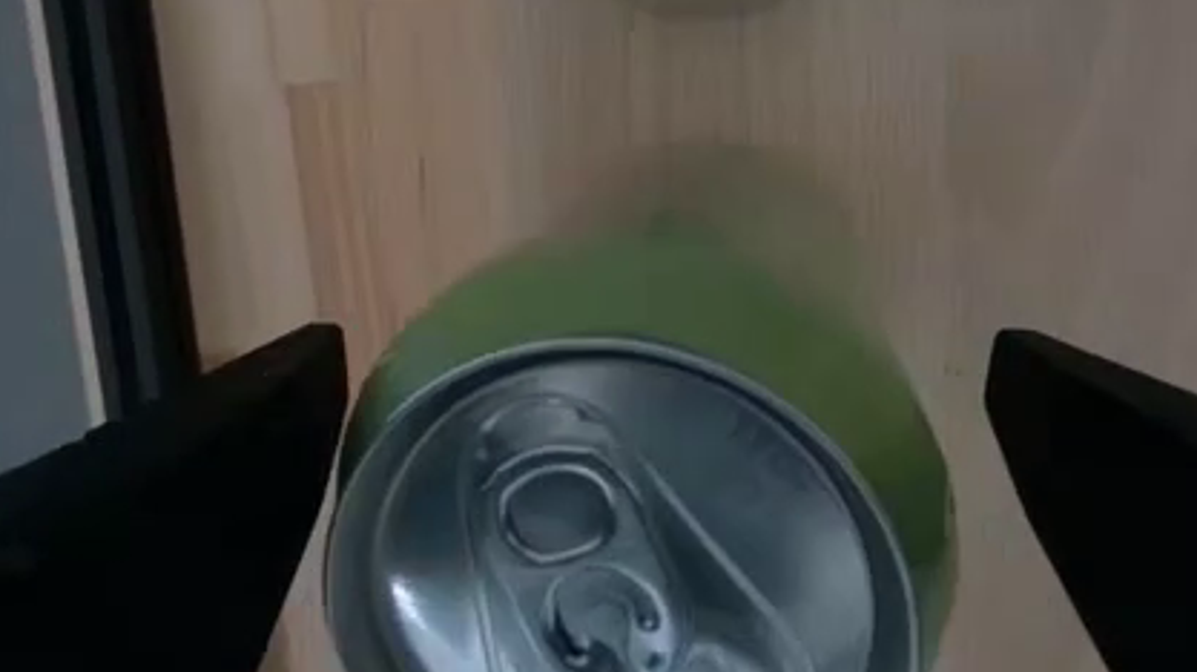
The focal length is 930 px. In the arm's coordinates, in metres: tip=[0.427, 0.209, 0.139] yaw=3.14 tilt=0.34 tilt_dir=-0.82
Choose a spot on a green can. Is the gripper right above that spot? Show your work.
Green can: at (618, 524)
Spot straight below the gripper: (681, 375)
Gap right in the image: about -0.001 m
Gap up in the image: about -0.005 m
Image right, in the arm's axes = (cos(yaw), sin(yaw)) = (cos(3.14), sin(3.14)) = (-1.000, 0.002)
Image up, in the arm's axes = (-sin(yaw), cos(yaw)) = (-0.002, -1.000)
Move = gap right * image right + gap up * image up = -0.001 * (-1.000, 0.002) + (-0.005) * (-0.002, -1.000) = (0.001, 0.005) m
Target = tip + move = (0.427, 0.209) + (0.001, 0.005) = (0.428, 0.214) m
Distance to move = sqrt(0.001^2 + 0.005^2) = 0.005 m
Lined up (within 0.02 m)? 0.005 < 0.02, so yes
